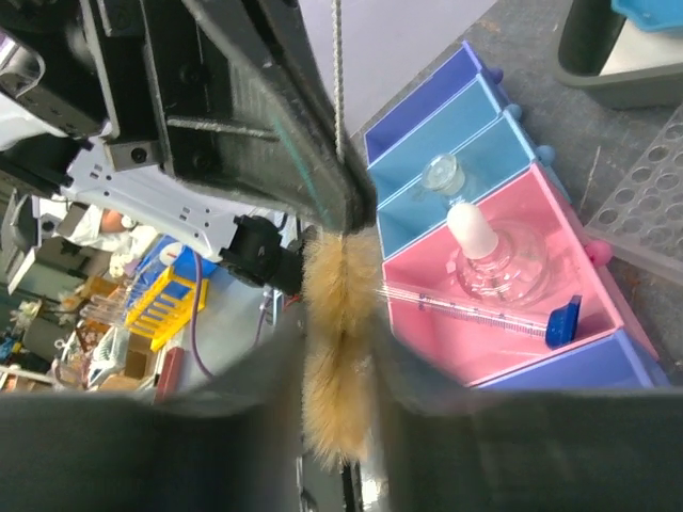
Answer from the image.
Input: If this photo were mirrored side-to-side, on which side of centre would the blue cap at <562, 320> be: right or left?
(A) right
(B) left
Output: B
Input: Viewed in portrait after an anticlockwise quarter-turn, does the blue cap at <562, 320> lie toward the top or bottom?
(A) top
(B) bottom
Output: A
